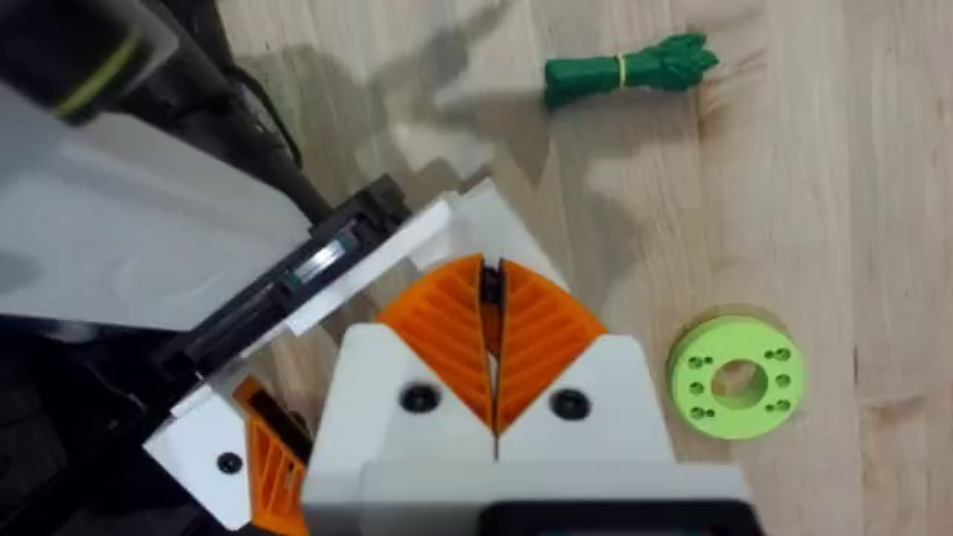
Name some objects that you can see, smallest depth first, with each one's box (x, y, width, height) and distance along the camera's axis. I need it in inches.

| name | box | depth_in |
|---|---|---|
| green zip tie bundle | [545, 33, 174, 77] | 12.8 |
| lime green plastic disc | [669, 316, 135, 123] | 14.7 |

